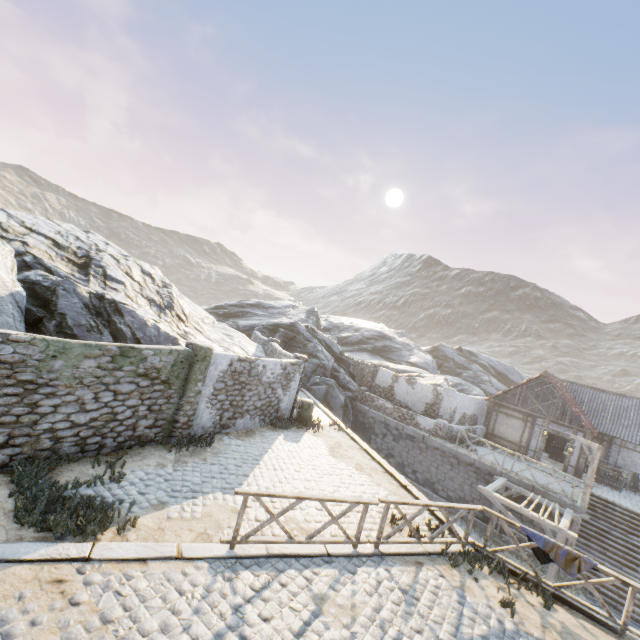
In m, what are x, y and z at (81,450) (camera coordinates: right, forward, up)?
(-6.03, 8.09, -3.30)

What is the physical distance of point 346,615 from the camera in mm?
5715

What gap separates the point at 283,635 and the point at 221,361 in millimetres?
7636

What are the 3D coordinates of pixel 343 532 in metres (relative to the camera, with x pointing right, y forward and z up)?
(0.54, 7.32, -4.86)

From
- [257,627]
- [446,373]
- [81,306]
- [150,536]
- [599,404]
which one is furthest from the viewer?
[446,373]

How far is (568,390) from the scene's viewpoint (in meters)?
25.8

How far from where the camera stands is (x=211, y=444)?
34.8 feet

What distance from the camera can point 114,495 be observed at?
7.10 m

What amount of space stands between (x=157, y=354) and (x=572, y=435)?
19626 millimetres

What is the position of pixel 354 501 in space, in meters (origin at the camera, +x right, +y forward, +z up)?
(0.79, 7.32, -4.15)

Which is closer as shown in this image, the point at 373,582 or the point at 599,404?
the point at 373,582

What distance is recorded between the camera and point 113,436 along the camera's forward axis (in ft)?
28.5

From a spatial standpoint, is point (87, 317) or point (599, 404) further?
point (599, 404)

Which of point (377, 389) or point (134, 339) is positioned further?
point (377, 389)

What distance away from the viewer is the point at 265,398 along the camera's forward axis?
13.6 m

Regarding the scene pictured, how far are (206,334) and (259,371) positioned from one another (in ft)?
22.6

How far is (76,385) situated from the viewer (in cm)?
770

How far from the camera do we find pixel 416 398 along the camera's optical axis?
885 inches

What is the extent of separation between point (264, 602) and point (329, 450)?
25.7 feet

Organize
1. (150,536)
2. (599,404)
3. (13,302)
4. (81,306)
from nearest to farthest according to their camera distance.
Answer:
(150,536) < (13,302) < (81,306) < (599,404)

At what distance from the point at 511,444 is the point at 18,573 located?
2549 centimetres

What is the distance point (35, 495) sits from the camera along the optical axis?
627 centimetres

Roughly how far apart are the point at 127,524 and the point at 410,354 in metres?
34.0
